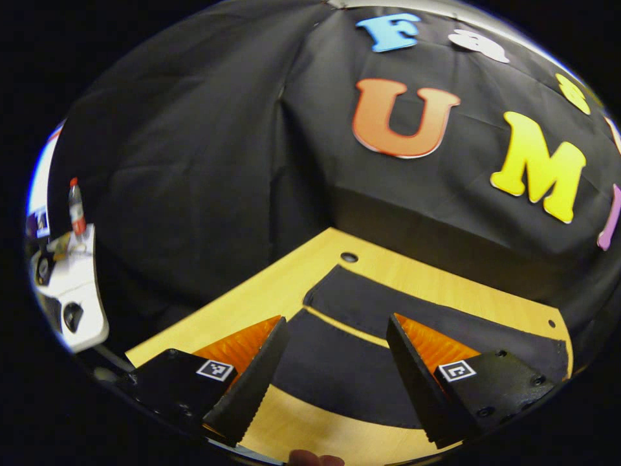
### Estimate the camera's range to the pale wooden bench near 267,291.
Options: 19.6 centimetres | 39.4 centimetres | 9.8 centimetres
39.4 centimetres

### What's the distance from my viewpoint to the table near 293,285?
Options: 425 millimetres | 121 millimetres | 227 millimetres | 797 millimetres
425 millimetres

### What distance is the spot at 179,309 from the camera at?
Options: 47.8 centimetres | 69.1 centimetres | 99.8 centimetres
69.1 centimetres

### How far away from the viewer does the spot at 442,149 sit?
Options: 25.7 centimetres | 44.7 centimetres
44.7 centimetres

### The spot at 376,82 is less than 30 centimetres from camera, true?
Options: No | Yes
No

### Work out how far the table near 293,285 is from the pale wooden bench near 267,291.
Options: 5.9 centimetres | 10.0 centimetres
5.9 centimetres

